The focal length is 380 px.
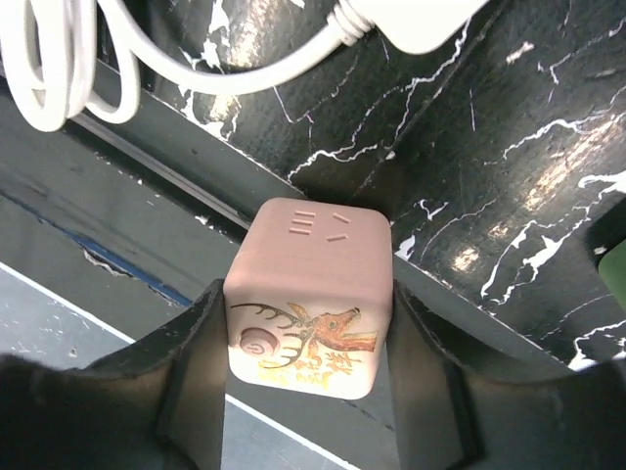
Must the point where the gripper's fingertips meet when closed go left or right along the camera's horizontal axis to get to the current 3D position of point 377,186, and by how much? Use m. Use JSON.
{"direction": "right", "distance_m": 0.027}

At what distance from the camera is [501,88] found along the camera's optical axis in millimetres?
133

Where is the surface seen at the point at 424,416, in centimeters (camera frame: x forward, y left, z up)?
(8.7, -2.4, -4.1)

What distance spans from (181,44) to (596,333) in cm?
22.0

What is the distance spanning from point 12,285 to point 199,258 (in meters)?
0.156

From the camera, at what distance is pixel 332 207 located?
6.22 inches

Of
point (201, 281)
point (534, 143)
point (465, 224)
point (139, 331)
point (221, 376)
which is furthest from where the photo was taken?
point (139, 331)

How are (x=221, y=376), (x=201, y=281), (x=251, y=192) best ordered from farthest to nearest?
(x=201, y=281) > (x=251, y=192) > (x=221, y=376)

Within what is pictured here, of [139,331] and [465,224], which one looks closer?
[465,224]

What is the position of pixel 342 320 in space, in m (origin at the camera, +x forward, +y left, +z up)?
(0.125, -0.008, -0.026)

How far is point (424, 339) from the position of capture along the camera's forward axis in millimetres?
88

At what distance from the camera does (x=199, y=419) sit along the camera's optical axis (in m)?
0.090

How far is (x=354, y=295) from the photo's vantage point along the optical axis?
0.122m

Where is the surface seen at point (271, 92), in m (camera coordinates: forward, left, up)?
(0.152, 0.018, 0.058)

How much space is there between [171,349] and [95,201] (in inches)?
6.11

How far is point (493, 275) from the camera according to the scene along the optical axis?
0.172 m

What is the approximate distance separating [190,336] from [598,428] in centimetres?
7.8

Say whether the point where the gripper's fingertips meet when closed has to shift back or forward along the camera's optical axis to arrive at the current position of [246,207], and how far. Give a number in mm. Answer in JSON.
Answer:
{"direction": "forward", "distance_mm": 40}

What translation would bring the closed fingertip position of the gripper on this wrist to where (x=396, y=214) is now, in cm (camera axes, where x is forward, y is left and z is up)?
(1.8, -3.7, 3.0)

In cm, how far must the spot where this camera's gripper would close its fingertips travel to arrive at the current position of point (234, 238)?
6.4

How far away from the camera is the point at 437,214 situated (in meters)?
0.163

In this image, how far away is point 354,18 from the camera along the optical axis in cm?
11.8

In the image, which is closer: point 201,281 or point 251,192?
point 251,192

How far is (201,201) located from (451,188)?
0.118m

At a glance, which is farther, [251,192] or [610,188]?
[251,192]

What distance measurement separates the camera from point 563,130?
0.135 metres

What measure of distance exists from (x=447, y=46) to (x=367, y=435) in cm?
22.9
